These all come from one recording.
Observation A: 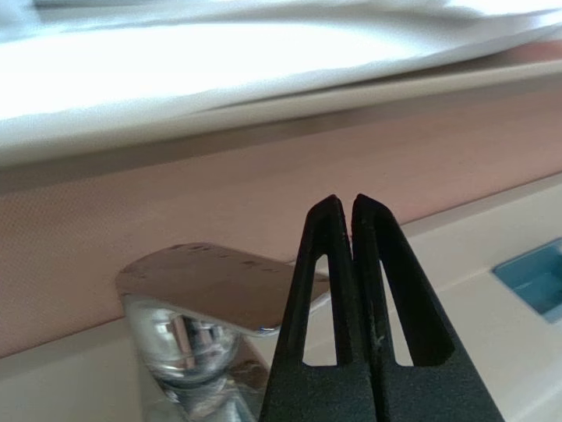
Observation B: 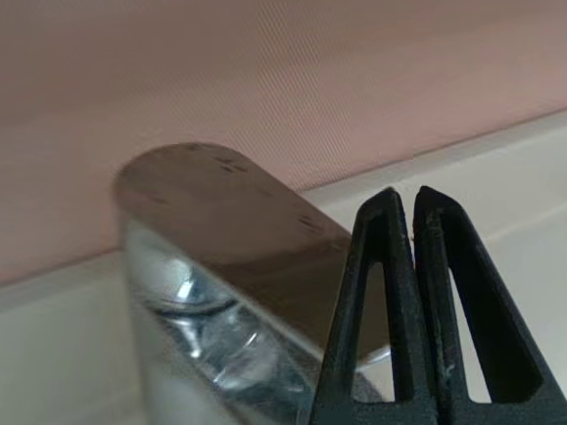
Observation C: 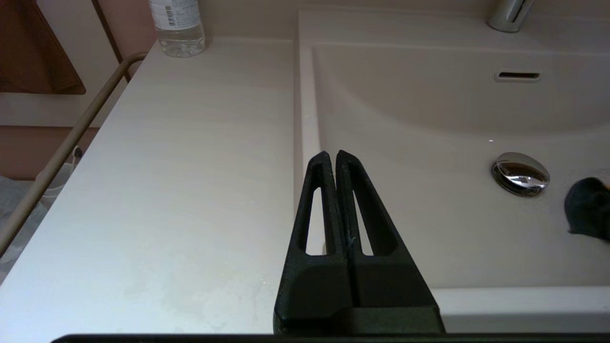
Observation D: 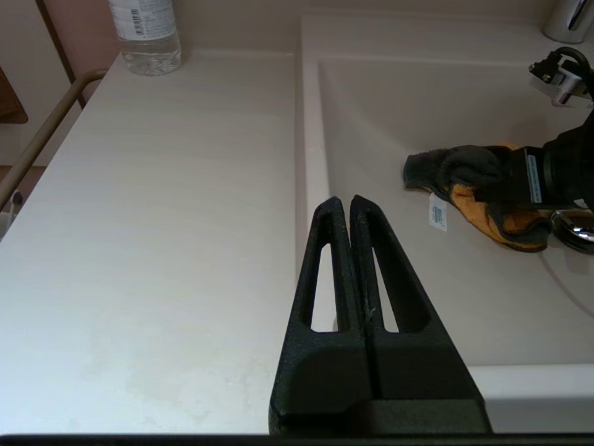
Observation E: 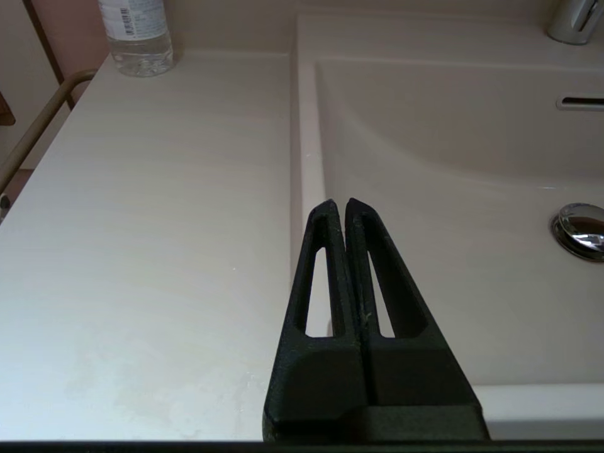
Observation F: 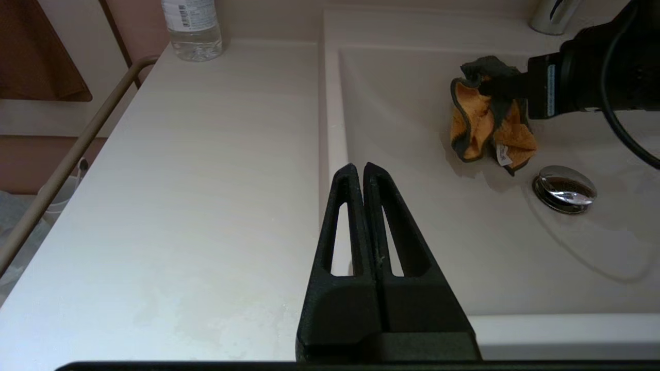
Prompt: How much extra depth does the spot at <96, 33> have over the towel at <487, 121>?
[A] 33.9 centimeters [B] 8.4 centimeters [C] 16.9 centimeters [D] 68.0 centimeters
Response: [C] 16.9 centimeters

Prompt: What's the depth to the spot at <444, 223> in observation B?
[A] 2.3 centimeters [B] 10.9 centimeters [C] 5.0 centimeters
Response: [B] 10.9 centimeters

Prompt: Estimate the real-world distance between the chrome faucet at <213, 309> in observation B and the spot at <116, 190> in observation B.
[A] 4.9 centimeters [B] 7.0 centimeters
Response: [A] 4.9 centimeters

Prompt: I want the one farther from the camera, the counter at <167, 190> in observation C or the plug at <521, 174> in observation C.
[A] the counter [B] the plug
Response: [B] the plug

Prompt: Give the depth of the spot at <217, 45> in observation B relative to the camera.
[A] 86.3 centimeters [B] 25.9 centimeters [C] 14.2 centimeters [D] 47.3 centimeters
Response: [B] 25.9 centimeters

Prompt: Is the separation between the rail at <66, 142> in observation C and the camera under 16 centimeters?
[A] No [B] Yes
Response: [A] No

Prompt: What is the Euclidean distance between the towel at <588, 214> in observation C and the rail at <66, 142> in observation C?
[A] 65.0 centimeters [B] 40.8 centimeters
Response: [A] 65.0 centimeters

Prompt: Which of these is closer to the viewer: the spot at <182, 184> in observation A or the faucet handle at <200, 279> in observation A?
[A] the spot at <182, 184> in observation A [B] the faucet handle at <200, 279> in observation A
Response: [B] the faucet handle at <200, 279> in observation A

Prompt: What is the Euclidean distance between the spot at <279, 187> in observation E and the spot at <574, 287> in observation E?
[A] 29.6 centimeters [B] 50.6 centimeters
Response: [A] 29.6 centimeters

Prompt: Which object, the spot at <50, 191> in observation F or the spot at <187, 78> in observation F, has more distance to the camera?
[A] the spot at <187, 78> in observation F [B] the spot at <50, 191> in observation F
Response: [A] the spot at <187, 78> in observation F

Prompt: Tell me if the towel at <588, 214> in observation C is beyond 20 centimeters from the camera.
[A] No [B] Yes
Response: [B] Yes

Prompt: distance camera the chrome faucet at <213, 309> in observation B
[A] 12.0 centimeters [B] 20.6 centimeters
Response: [B] 20.6 centimeters

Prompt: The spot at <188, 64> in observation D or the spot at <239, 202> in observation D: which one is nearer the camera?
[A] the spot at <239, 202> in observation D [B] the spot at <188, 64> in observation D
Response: [A] the spot at <239, 202> in observation D

